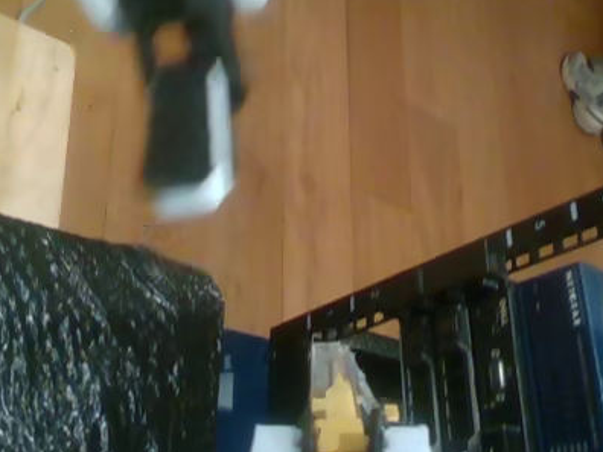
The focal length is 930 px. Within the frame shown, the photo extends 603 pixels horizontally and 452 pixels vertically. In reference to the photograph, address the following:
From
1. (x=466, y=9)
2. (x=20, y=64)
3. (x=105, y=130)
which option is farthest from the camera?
(x=466, y=9)

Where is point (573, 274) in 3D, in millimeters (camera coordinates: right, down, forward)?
(146, 26, 493)

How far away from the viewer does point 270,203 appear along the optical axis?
184.9cm

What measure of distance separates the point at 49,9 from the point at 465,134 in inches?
43.45

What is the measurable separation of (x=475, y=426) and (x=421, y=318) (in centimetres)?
7.9

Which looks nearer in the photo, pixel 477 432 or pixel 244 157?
pixel 477 432

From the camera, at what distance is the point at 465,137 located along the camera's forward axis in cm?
234.9

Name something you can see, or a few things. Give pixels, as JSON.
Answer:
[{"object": "single plug", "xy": [337, 413]}]

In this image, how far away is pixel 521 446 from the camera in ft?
1.569

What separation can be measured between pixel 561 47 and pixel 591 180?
44.1 centimetres

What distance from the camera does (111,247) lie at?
55.7 cm

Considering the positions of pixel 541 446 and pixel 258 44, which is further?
pixel 258 44

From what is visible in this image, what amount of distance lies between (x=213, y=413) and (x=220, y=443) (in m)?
0.062

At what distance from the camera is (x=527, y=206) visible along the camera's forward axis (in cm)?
243.2

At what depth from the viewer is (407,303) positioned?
558 millimetres

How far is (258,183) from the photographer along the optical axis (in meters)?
1.846

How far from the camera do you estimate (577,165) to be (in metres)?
2.676

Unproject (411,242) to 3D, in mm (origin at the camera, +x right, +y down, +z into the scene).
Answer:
(248, 38, 2075)
